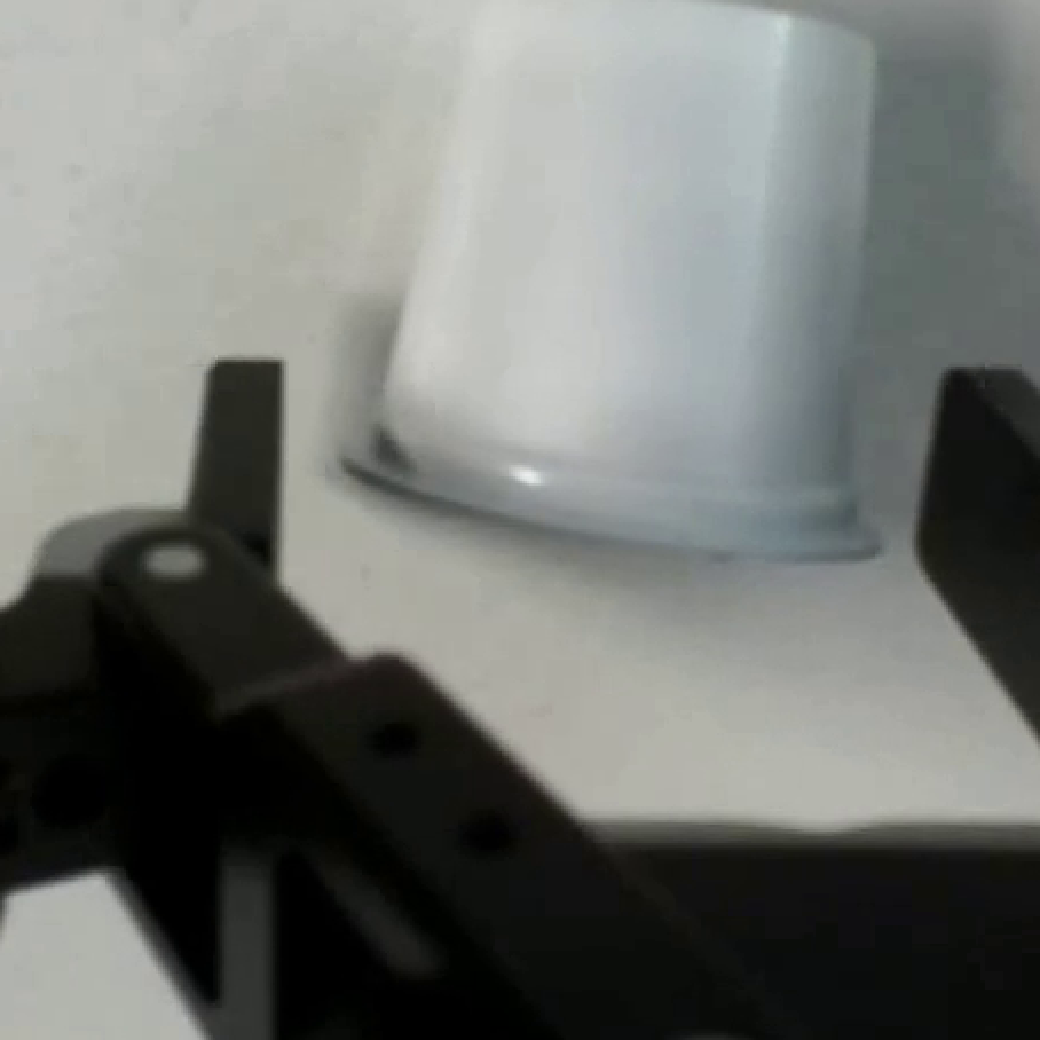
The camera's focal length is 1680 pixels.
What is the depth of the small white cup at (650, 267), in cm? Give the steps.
Physical span ≈ 4.0 cm
Opposite edges: (425, 238), (857, 295)
Apparent span = √((857 − 425)² + (295 − 238)²) = 436 px
Distance = focal length × physical span / apparent span = 1680 × 4.0 / 436 = 15.4 cm
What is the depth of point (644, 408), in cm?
14.6
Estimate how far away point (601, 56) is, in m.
0.159
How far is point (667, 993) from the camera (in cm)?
7.4
